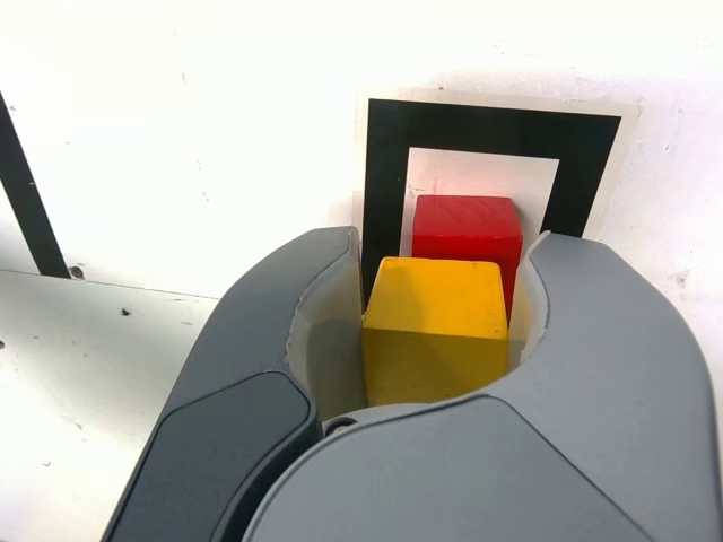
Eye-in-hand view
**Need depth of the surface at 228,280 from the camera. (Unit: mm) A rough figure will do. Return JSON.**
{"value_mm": 237}

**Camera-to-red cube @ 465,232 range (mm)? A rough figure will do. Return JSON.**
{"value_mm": 163}

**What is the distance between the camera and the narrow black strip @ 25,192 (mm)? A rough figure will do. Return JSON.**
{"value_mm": 229}

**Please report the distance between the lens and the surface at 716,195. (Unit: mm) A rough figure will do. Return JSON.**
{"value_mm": 176}

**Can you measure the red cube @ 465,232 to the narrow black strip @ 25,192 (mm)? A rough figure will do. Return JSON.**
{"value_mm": 225}

